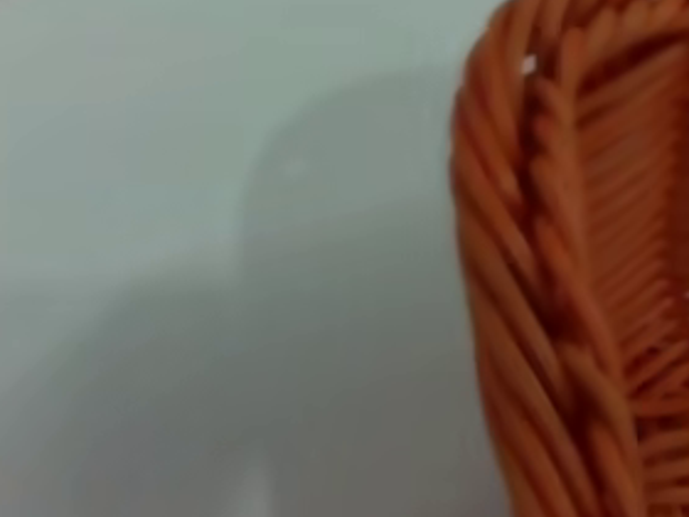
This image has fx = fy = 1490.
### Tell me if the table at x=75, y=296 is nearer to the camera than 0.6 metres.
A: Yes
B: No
A: Yes

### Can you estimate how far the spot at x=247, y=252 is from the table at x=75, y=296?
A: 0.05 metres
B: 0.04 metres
B: 0.04 metres

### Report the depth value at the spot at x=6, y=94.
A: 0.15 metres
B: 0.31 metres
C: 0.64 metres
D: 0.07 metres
B: 0.31 metres

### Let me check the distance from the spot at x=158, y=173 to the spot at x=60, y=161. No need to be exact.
0.02 metres

